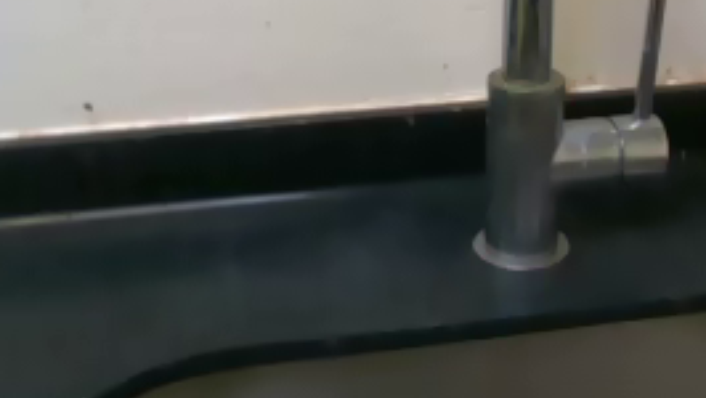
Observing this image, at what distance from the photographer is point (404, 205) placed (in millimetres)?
479

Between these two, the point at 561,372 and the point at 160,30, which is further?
the point at 160,30

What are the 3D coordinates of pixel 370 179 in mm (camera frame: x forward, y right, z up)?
(507, 11, 12)

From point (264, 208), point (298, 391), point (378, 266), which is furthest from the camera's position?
point (264, 208)

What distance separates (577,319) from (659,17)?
0.163 metres

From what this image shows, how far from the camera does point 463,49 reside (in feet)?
1.623

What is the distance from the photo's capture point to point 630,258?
1.367 feet

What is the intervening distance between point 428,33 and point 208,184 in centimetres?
15.3

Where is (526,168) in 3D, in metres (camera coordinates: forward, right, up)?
(0.403, 0.082, 0.014)

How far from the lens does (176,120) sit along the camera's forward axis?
1.646ft

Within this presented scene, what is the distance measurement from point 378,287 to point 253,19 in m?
0.169

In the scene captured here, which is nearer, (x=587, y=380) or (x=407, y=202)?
(x=587, y=380)

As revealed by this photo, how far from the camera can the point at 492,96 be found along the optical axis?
1.300 ft

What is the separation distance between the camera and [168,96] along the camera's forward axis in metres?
0.496

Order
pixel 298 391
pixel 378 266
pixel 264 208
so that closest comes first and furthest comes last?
pixel 298 391, pixel 378 266, pixel 264 208

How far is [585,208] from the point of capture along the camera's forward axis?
18.17 inches

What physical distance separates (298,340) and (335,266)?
62 millimetres

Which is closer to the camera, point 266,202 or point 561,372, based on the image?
point 561,372

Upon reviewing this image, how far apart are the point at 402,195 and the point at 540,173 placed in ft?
0.354

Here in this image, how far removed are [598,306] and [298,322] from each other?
133mm

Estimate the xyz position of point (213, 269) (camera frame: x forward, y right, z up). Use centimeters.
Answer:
(43.8, -6.8, -3.4)

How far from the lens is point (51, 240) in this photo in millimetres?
483

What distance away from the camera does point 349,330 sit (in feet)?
1.250
